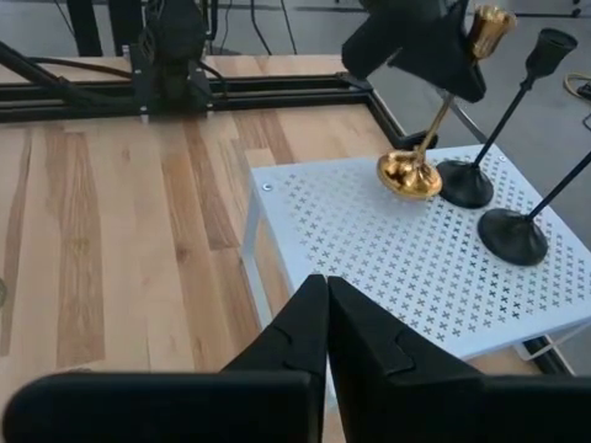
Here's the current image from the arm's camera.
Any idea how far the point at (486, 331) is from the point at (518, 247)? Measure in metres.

About 0.100 metres

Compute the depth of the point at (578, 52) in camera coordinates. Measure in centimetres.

About 324.8 centimetres

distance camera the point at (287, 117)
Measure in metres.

About 0.728 metres

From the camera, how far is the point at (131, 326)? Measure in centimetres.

About 43.8 centimetres

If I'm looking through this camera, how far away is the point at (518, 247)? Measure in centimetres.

About 38.6 centimetres

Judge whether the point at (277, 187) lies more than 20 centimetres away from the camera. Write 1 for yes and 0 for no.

1

